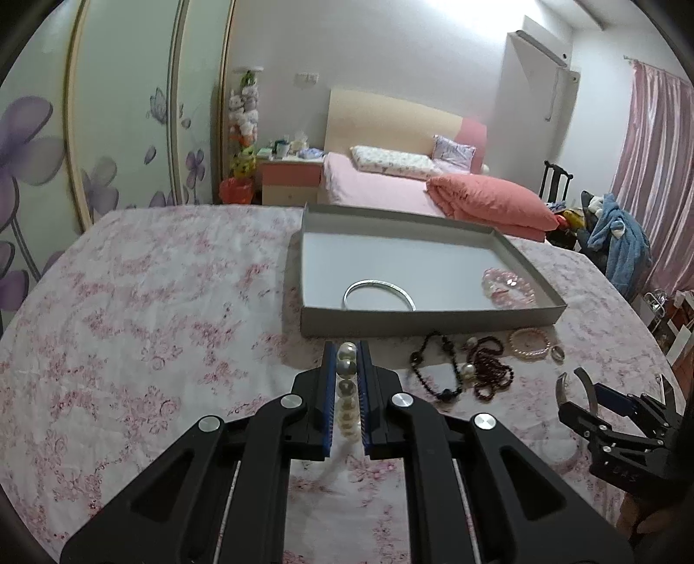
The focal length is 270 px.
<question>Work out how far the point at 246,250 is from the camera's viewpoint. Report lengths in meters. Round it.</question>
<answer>0.31 m.</answer>
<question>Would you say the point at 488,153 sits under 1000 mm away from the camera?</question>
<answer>No.</answer>
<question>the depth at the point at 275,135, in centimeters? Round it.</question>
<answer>191 cm.</answer>
